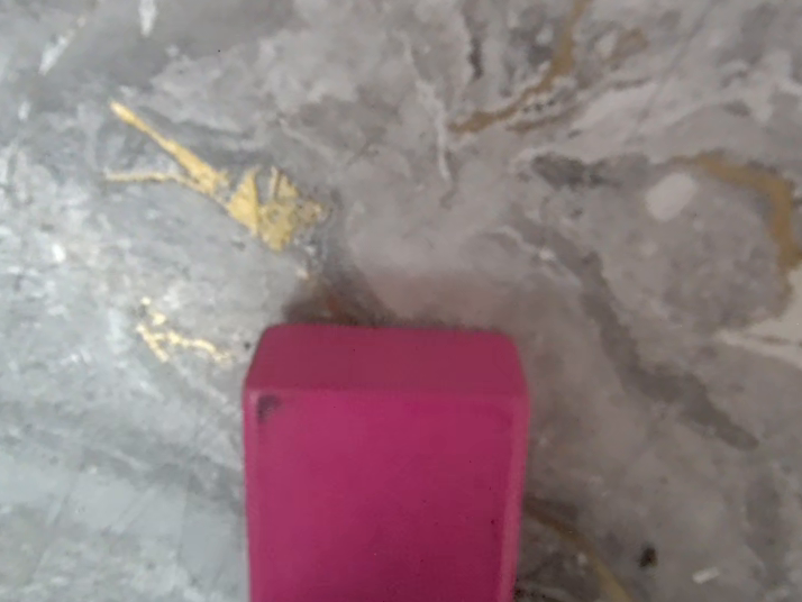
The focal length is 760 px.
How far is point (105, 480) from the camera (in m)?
0.099
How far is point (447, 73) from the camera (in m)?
0.078
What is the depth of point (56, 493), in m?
0.101
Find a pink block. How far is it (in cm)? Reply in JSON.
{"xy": [386, 417], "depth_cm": 7.3}
